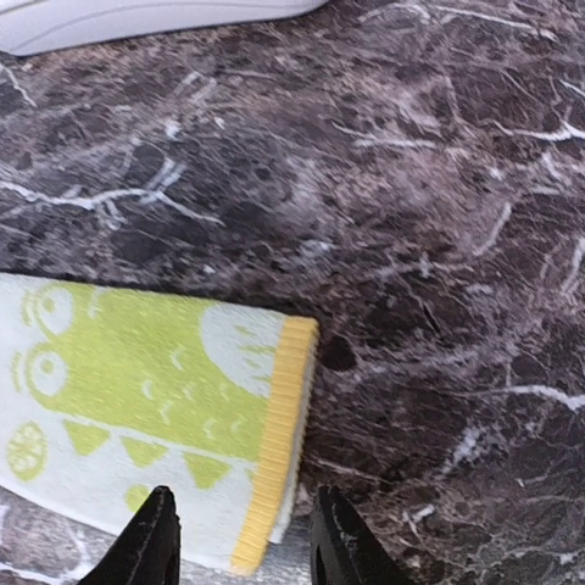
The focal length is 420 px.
Which image direction, left or right, takes a centred tool toward the towel at (85, 396)?
Answer:
Left
Would shoving the towel at (85, 396) leftward bring it closer to the middle of the picture?
Answer:
No
